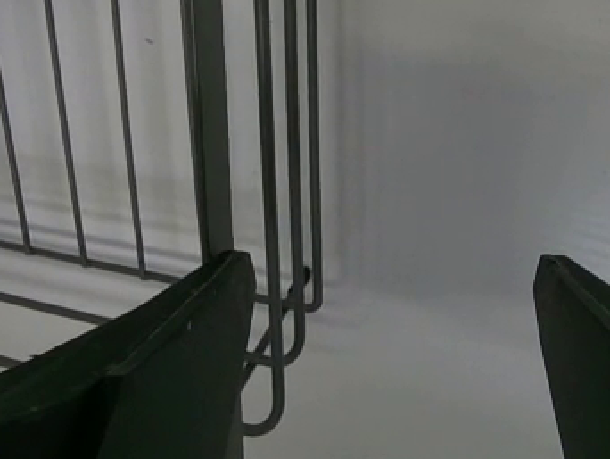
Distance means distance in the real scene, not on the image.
Measured point to point, the spot at (553, 99) and the spot at (159, 377) are 16.1cm apart.
The spot at (409, 388) and the spot at (605, 141) are 12.5cm apart.
In the real scene, the spot at (259, 47) and the spot at (405, 347) are separated by 12.5cm, point to point.
From where the picture was taken, the spot at (553, 99) is about 21.2cm away.
